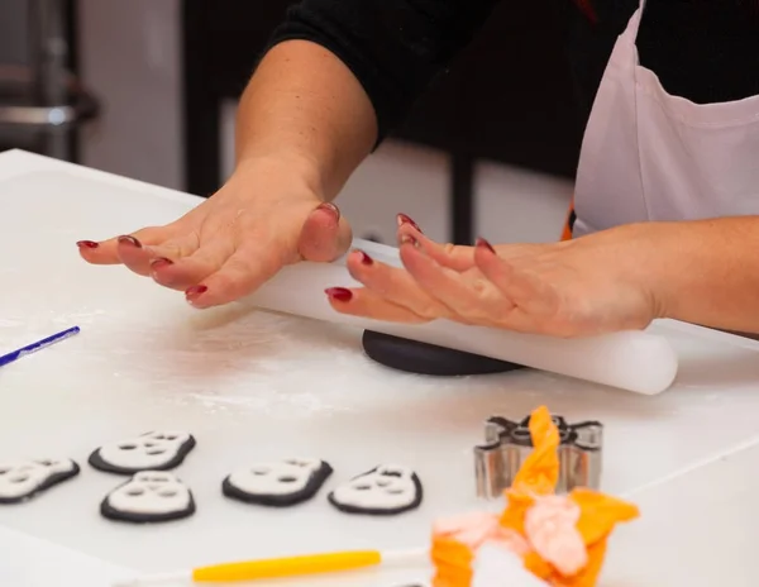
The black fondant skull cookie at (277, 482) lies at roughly 105.1 cm from the camera.
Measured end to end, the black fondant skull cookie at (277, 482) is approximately 5.4 cm.
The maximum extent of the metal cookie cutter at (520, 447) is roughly 6.0 cm.
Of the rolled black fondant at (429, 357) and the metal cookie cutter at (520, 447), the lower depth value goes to the metal cookie cutter.
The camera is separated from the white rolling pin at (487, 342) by 117.0 cm.
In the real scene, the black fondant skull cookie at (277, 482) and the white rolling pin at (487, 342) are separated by 17.2 cm, point to point.
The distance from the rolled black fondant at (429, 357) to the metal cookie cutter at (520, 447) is 16.5 cm.
